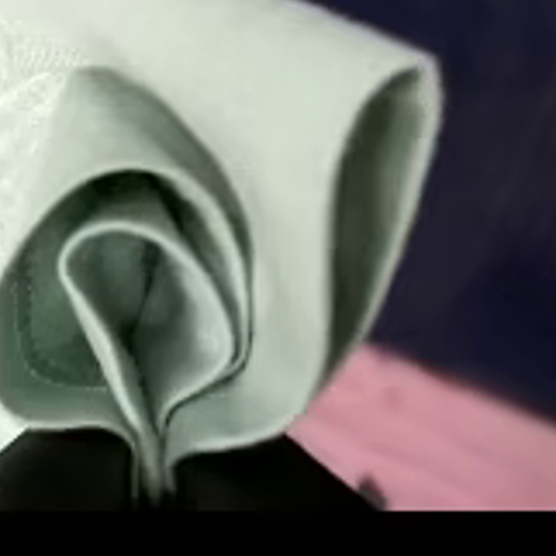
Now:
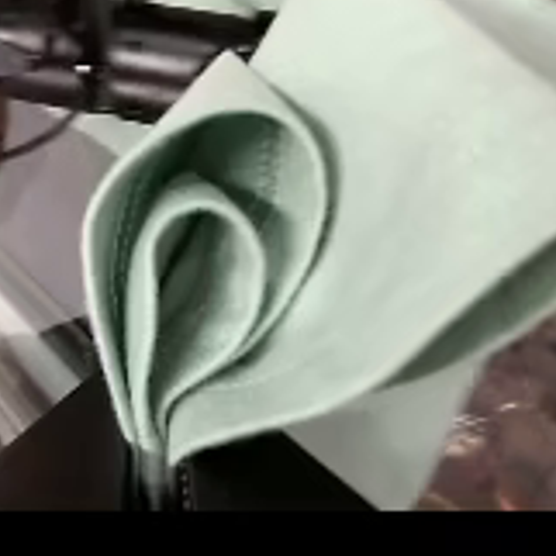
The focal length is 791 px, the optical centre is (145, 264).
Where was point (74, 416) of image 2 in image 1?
on the gripper
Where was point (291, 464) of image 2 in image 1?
on the gripper
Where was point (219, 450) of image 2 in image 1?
on the gripper
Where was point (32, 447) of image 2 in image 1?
on the gripper
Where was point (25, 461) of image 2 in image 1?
on the gripper
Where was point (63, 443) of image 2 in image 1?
on the gripper
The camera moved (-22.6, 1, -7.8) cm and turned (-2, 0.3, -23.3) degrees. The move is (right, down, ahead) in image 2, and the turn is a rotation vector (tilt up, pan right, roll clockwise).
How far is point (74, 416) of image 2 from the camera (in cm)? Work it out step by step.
In image 1: it moves with the camera, so can't triangulate
Depth ≈ 15.0 cm
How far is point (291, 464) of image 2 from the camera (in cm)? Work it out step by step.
In image 1: it moves with the camera, so can't triangulate
Depth ≈ 13.3 cm
